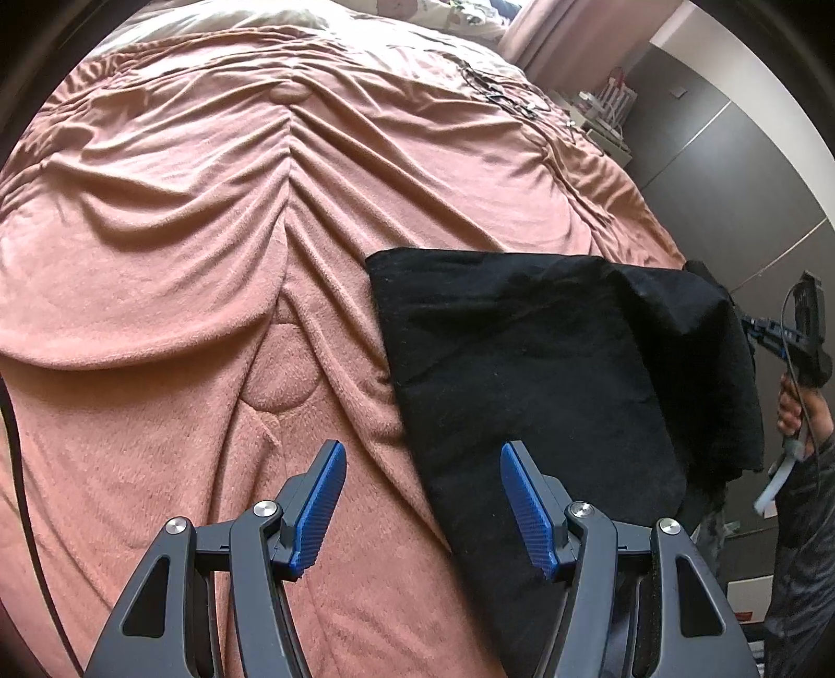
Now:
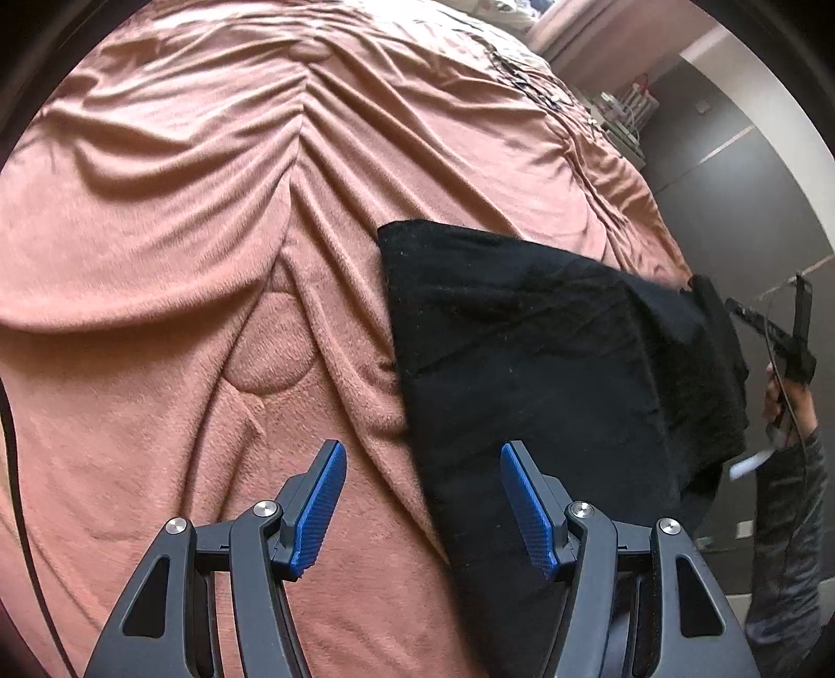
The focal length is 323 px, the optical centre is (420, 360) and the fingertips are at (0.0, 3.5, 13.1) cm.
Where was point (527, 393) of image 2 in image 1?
[513, 393]
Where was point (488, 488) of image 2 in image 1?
[478, 482]
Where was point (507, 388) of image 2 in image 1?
[493, 390]
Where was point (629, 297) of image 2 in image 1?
[616, 290]
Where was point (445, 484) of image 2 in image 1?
[439, 479]
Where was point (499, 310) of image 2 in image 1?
[481, 319]
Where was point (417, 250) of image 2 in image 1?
[400, 275]
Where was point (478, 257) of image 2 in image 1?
[459, 275]
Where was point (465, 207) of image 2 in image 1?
[447, 228]
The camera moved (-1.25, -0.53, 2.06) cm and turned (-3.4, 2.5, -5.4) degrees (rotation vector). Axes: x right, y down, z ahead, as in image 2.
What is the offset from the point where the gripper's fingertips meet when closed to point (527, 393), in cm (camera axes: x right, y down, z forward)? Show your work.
Same point in image 1: (513, 393)
Lens distortion: small
With the camera's turn undone = (513, 393) rotated by (3.4, -2.5, 5.4) degrees = (495, 381)
Parallax in x = 495 - 527 = -32 px
Pixels from centre = 495 - 420 = 75 px
Depth = (focal length * move right - pixels from centre * move ahead) / parallax = (323 * (-1.25) - 75 * 2.06) / (-32) = (-403.75 - 154.5) / (-32) = -558.25 / (-32) = 17.4 cm
Right of the camera ~ 6.1 cm
Down from the camera ~ 1.8 cm
Offset = (right, down, depth) - fingertips = (6.1, 1.8, 17.4) - (0.0, 3.5, 13.1) = (6.1, -1.7, 4.3) cm
Between the fingers? no
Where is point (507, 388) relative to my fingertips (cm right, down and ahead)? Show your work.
Same point in image 1: (493, 390)
Lens distortion: small
With the camera's turn undone = (493, 390) rotated by (3.4, -2.5, 5.4) degrees = (476, 377)
Parallax in x = 476 - 507 = -31 px
Pixels from centre = 476 - 420 = 56 px
Depth = (focal length * move right - pixels from centre * move ahead) / parallax = (323 * (-1.25) - 56 * 2.06) / (-31) = (-403.75 - 115.36) / (-31) = -519.11 / (-31) = 16.7 cm
Right of the camera ~ 4.7 cm
Down from the camera ~ 1.5 cm
Offset = (right, down, depth) - fingertips = (4.7, 1.5, 16.7) - (0.0, 3.5, 13.1) = (4.7, -2.0, 3.6) cm
Between the fingers? no
